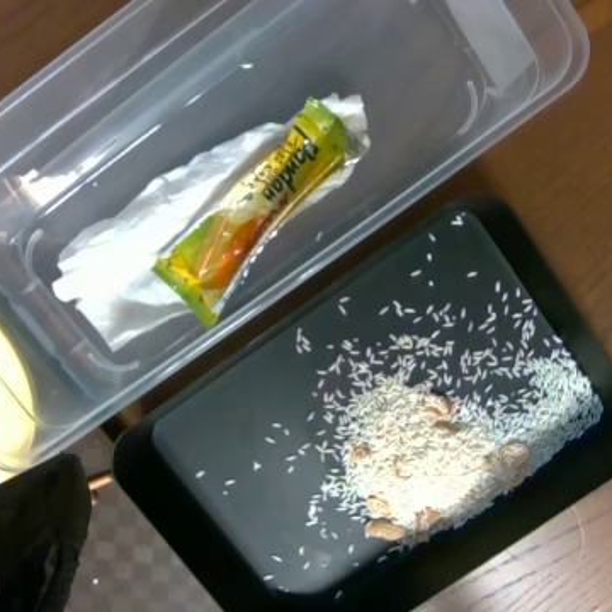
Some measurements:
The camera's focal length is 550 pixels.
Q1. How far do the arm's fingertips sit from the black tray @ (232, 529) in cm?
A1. 29.9 cm.

